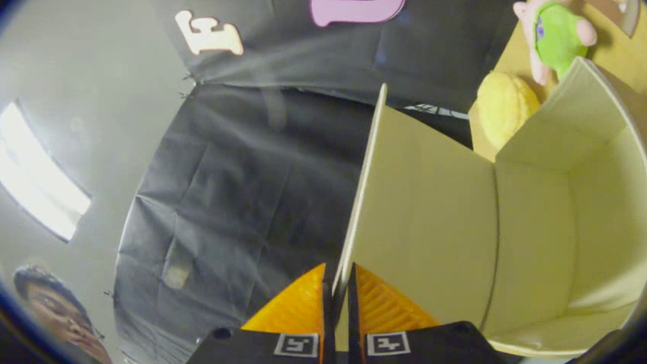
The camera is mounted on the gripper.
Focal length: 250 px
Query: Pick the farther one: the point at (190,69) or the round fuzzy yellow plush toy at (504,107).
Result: the point at (190,69)
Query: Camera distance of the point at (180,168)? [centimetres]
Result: 98.2 cm
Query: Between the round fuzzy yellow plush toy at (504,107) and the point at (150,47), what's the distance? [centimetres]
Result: 166.8 cm
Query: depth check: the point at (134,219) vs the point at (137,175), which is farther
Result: the point at (137,175)
